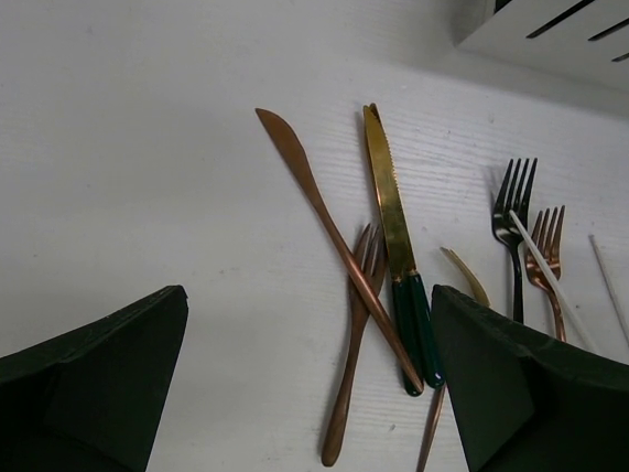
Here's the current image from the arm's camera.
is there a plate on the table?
No, there's no plate in view.
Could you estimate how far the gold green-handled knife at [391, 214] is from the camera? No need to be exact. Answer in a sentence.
That's 29 cm.
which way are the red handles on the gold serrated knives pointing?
The handles are green, pointing toward the bottom.
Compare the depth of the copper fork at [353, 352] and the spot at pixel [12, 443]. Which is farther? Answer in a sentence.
That's the copper fork at [353, 352].
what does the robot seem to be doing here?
It seems to be picking up or sorting loose cutlery on a white table.
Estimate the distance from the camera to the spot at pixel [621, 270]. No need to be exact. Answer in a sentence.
The spot at pixel [621, 270] sits about 32 cm away.
